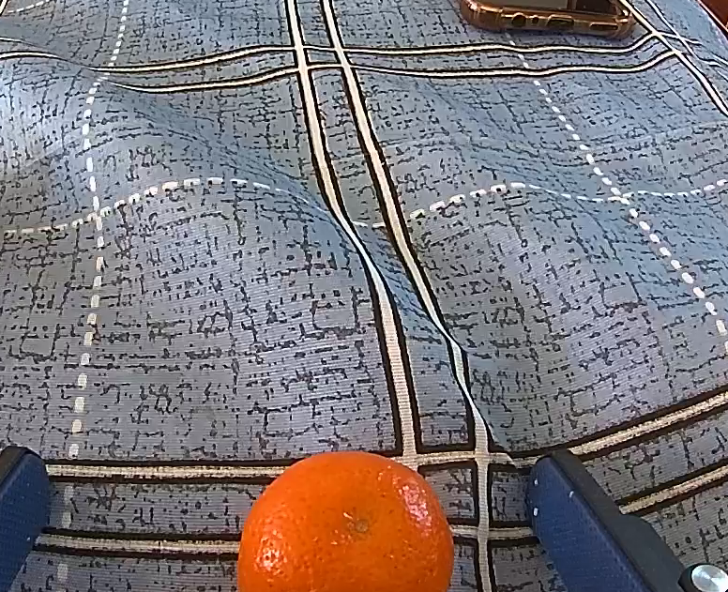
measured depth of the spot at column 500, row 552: 0.098 m
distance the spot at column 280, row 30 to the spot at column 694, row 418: 0.189 m
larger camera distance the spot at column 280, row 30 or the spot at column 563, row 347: The spot at column 280, row 30
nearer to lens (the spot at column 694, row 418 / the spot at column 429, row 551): The spot at column 429, row 551
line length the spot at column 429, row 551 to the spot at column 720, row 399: 0.077 m
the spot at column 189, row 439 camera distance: 0.112 m
